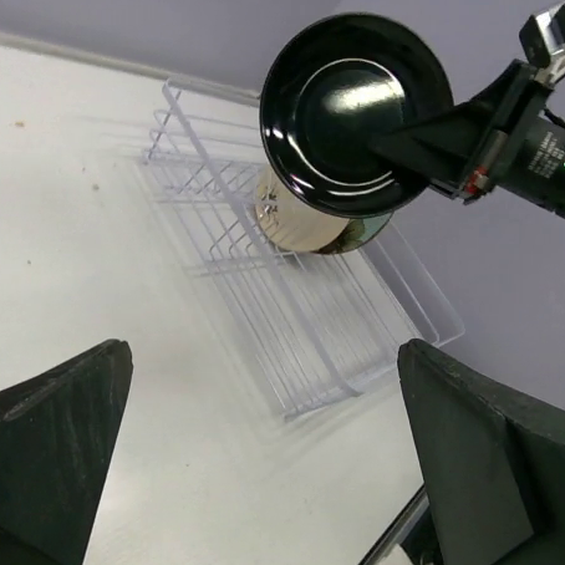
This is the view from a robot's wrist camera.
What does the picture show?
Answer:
A robot gripper holds a dark, glossy dish over a white wire rack on a white table, seen from between another gripper's dark fingers.
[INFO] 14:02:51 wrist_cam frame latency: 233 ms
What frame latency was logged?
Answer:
233 ms
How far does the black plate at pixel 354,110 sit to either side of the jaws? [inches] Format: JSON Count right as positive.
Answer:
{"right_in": 2.4}
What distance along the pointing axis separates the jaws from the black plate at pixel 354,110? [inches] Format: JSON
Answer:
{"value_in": 10.2}
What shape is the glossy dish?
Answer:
Round
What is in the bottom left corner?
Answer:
A dark gripper finger
